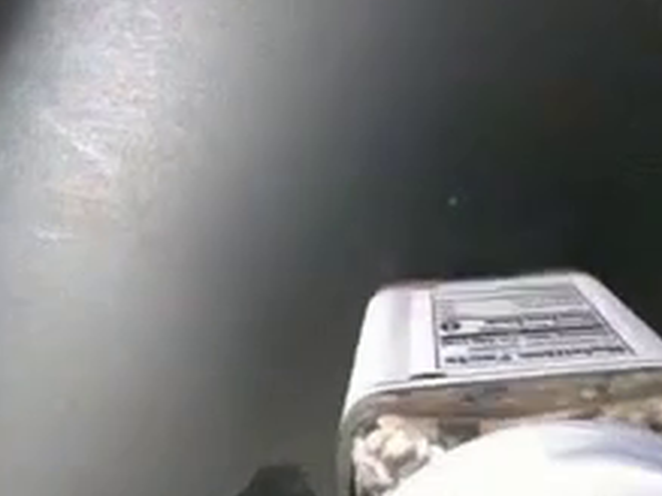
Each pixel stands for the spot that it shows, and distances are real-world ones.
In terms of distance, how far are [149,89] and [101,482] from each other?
0.068 meters

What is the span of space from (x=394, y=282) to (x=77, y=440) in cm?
6.2

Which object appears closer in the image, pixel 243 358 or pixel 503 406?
pixel 503 406

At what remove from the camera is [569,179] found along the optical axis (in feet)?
0.522

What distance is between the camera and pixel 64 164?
6.55 inches

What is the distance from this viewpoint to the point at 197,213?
16.6 centimetres

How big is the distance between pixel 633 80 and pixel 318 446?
81mm

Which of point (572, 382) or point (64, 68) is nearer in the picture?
point (572, 382)

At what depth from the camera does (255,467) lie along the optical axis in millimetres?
172

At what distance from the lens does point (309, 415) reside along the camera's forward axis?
0.556ft

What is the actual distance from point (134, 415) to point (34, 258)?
31mm

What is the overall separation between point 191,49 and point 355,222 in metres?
0.037

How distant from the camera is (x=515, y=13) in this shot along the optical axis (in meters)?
0.156

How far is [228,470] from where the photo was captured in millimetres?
172

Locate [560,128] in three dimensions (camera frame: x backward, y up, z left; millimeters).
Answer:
(-158, 19, -37)

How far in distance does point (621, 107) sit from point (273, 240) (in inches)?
2.39

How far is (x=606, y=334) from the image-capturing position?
10.4 cm

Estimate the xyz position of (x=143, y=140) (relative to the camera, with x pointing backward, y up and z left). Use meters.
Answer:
(-0.165, 0.017, 0.029)

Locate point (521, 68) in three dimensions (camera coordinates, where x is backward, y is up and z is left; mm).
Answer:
(-157, 28, -31)

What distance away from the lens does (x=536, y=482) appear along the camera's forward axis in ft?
0.238

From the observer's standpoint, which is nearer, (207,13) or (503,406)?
(503,406)
